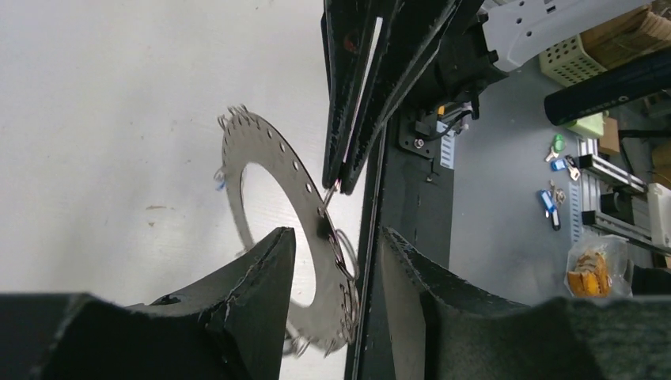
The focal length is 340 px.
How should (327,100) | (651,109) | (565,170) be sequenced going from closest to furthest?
(327,100) < (565,170) < (651,109)

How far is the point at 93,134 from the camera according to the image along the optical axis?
1.039 feet

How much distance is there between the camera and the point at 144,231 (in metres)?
0.32

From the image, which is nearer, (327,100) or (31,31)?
(31,31)

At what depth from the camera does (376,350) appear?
42.3 cm

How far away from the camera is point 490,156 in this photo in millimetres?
598

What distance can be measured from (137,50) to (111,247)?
19.9 cm

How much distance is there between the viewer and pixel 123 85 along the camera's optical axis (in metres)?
0.34

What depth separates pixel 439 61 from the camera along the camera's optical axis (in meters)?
0.44

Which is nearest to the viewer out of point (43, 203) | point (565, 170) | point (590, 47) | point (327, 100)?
point (43, 203)

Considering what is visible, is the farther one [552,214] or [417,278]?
[552,214]

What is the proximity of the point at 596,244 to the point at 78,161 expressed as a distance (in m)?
0.84

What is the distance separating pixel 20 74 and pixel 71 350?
38.6 centimetres

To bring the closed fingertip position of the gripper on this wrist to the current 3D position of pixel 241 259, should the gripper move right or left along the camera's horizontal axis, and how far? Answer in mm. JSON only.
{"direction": "left", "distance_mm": 28}

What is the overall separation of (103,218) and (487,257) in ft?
1.71

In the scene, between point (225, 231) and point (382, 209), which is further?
point (382, 209)

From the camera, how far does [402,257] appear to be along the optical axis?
106mm

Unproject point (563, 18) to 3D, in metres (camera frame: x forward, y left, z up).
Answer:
(0.348, -0.229, 0.178)

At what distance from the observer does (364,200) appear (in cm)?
45.3

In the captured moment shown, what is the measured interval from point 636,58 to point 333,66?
740 millimetres

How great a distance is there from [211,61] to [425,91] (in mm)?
286

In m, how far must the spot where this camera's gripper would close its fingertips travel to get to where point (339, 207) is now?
0.28

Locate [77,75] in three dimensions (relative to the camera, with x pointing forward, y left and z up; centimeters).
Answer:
(31.8, 24.6, 11.0)

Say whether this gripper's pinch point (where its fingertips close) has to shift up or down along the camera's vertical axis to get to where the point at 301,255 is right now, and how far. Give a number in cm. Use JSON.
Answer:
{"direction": "down", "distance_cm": 5.3}

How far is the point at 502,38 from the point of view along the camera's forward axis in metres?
0.38

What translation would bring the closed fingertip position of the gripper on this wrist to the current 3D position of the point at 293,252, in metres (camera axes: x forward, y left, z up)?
(-0.002, 0.019, -0.007)

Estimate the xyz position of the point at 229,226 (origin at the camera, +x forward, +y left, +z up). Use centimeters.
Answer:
(36.2, 11.6, -3.5)
